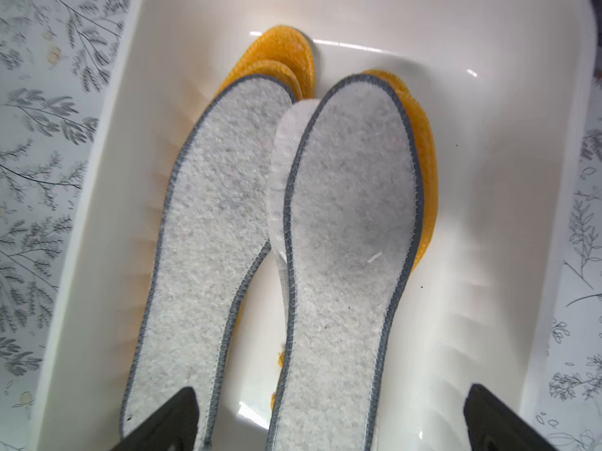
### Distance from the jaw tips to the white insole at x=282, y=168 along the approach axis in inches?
about 4.6 in

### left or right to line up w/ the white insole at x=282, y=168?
left

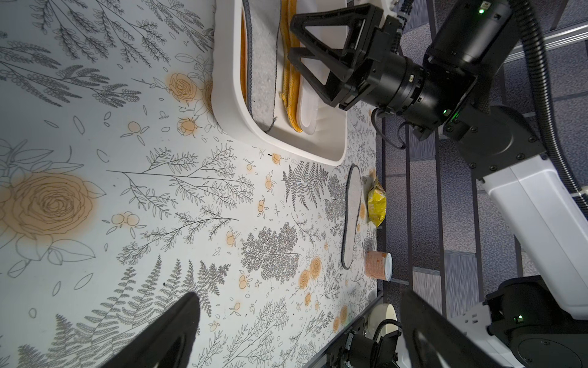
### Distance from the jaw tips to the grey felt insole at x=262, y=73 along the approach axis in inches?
about 11.1 in

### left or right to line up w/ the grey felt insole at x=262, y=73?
left

